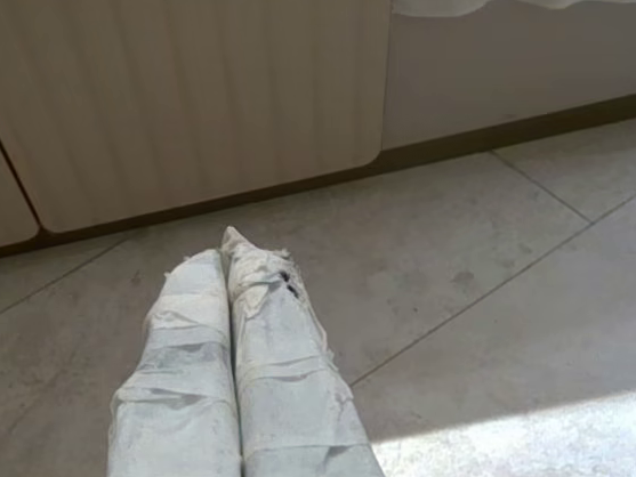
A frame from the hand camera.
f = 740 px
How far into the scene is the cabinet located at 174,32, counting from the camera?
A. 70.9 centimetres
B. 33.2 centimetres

A. 70.9 centimetres

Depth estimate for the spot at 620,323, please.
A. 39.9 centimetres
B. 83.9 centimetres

B. 83.9 centimetres

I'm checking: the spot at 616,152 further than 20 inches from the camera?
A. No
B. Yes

B. Yes

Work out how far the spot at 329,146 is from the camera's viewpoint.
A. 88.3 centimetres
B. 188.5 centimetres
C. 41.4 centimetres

A. 88.3 centimetres

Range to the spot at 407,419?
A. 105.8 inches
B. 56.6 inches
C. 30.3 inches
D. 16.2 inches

C. 30.3 inches

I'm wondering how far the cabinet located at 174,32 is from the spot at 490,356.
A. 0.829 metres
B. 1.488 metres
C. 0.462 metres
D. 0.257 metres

C. 0.462 metres

